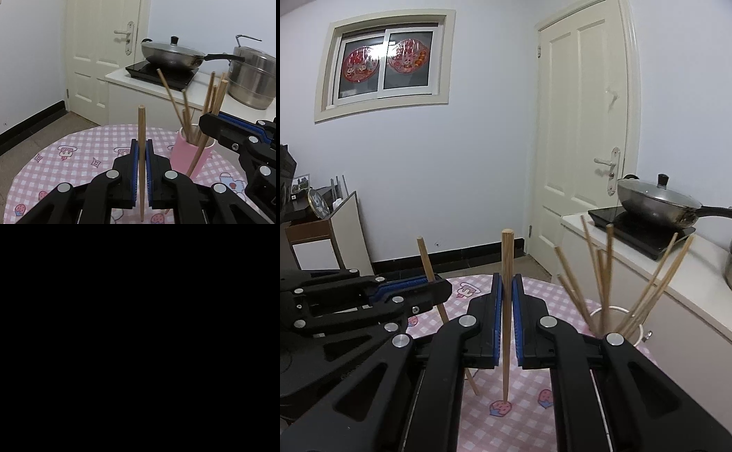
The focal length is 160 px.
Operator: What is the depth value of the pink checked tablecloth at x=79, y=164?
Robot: 34.0 centimetres
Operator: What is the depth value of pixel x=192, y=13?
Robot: 77.5 centimetres
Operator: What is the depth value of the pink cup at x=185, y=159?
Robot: 29.9 centimetres
